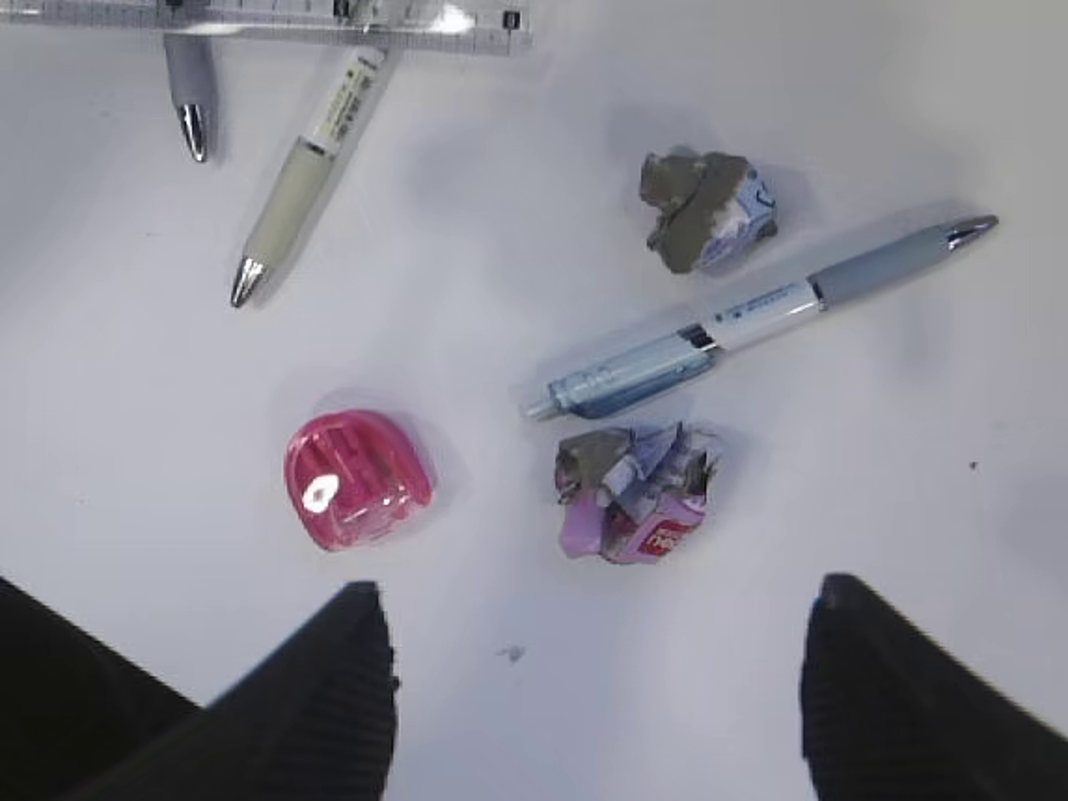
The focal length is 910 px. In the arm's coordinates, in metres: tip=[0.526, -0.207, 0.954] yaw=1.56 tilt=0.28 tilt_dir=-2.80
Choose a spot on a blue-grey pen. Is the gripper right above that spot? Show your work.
Blue-grey pen: at (647, 371)
Going straight down, the gripper lands at: (631, 411)
Gap right in the image: about 0.005 m
Gap up in the image: about 0.013 m
Image right, in the arm's axes = (cos(yaw), sin(yaw)) = (cos(1.56), sin(1.56)) = (0.011, 1.000)
Image up, in the arm's axes = (-sin(yaw), cos(yaw)) = (-1.000, 0.011)
Move = gap right * image right + gap up * image up = 0.005 * (0.011, 1.000) + 0.013 * (-1.000, 0.011) = (-0.013, 0.005) m
Target = tip + move = (0.526, -0.207) + (-0.013, 0.005) = (0.513, -0.202) m
Distance to move = sqrt((-0.013)^2 + 0.005^2) = 0.014 m
Lined up (within 0.02 m)? 0.014 < 0.02, so yes
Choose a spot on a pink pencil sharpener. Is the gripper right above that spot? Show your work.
Pink pencil sharpener: at (358, 479)
Going straight down, the gripper lands at: (631, 411)
Gap right in the image: about -0.081 m
Gap up in the image: about -0.020 m
Image right, in the arm's axes = (cos(yaw), sin(yaw)) = (cos(1.56), sin(1.56)) = (0.011, 1.000)
Image up, in the arm's axes = (-sin(yaw), cos(yaw)) = (-1.000, 0.011)
Move = gap right * image right + gap up * image up = -0.081 * (0.011, 1.000) + (-0.020) * (-1.000, 0.011) = (0.019, -0.081) m
Target = tip + move = (0.526, -0.207) + (0.019, -0.081) = (0.545, -0.288) m
Distance to move = sqrt(0.019^2 + (-0.081)^2) = 0.083 m
Lined up (within 0.02 m)? 0.083 >= 0.02, so no
